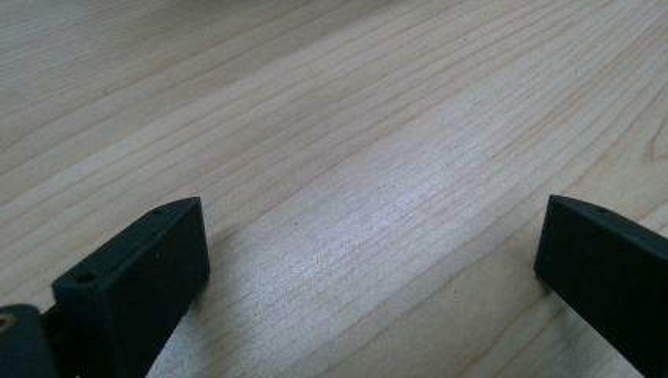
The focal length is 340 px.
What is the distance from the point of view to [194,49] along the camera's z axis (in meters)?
0.176

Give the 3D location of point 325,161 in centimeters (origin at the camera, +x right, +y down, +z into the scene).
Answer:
(-0.4, -1.2, 14.3)

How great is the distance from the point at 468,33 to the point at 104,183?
187 mm

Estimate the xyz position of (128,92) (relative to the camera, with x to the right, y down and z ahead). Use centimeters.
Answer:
(-9.9, -4.7, 16.3)

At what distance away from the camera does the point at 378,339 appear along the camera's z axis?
0.111 meters

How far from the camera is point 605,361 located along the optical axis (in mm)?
107

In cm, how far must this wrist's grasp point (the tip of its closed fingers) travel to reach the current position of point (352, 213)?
1.9

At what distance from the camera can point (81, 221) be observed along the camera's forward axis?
5.20 inches

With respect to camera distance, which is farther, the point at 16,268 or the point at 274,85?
the point at 274,85

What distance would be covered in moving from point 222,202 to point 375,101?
0.267 feet

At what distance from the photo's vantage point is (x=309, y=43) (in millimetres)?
177

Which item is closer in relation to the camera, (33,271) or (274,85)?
(33,271)

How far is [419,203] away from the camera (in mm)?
133

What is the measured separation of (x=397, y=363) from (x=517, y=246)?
61 mm

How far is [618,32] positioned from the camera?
178 mm

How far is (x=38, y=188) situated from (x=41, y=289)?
0.145 ft

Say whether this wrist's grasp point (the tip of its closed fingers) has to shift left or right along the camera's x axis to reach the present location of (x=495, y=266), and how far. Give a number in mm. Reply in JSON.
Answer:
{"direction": "right", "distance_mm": 48}

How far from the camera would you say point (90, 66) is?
171 mm

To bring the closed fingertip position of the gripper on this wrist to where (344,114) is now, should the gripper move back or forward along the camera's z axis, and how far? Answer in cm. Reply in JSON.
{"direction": "forward", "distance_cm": 4.1}

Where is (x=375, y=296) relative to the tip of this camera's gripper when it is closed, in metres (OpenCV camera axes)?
(0.005, 0.029, 0.004)

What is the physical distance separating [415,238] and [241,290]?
65mm

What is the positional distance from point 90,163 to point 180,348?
9.0 cm

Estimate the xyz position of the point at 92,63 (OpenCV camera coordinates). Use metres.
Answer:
(-0.123, -0.064, 0.172)

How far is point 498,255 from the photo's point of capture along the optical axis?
12.4cm
